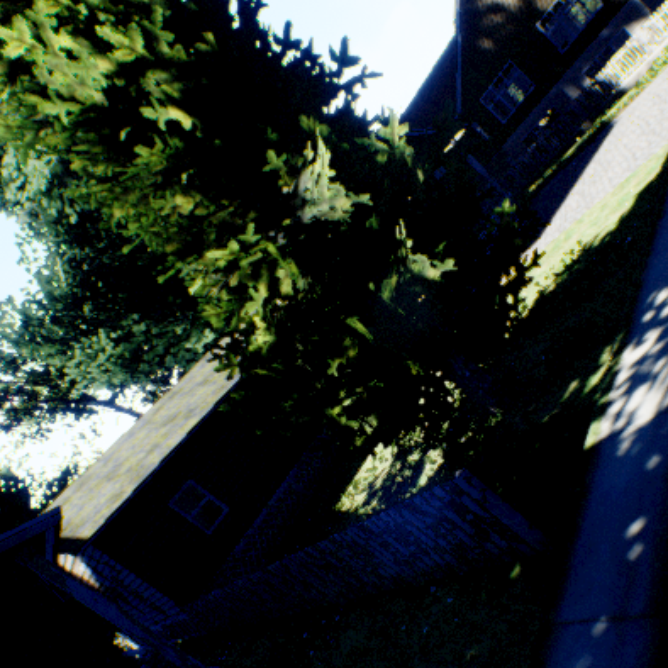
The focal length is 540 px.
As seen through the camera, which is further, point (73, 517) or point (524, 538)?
point (73, 517)

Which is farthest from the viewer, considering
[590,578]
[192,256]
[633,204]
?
[633,204]

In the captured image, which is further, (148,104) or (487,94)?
(487,94)

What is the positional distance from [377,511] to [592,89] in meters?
29.3

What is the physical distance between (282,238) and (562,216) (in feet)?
39.6

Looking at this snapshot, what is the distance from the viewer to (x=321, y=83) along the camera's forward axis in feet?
29.6

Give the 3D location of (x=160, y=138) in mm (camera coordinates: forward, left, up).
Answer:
(8137, 2275, 2602)

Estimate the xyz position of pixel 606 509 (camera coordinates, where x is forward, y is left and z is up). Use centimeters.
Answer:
(469, -258, -166)

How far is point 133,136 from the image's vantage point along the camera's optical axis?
842cm

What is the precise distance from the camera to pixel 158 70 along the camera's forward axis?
24.4 feet

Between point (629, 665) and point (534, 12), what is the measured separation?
34087 mm

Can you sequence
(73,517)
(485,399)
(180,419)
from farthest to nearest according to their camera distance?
1. (180,419)
2. (73,517)
3. (485,399)

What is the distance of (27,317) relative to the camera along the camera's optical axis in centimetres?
3146

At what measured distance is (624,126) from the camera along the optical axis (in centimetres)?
1872

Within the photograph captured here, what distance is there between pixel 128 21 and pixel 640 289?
7660mm

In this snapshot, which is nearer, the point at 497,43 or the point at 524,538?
the point at 524,538

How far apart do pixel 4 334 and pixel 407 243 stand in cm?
2911

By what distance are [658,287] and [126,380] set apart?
37.3m

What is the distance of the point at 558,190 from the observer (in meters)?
20.8

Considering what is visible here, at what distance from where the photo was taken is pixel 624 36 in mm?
40448

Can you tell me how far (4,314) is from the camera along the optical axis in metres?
30.3

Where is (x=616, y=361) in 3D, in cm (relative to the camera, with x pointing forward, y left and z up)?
(661, -368, -36)

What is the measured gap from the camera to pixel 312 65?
28.3 feet
